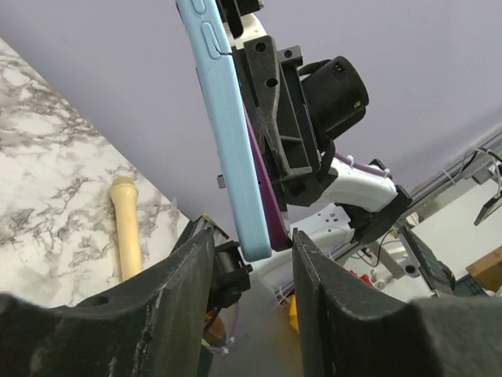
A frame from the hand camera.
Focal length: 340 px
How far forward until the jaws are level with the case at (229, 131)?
about 17 mm
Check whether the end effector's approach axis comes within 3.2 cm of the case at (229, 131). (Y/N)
N
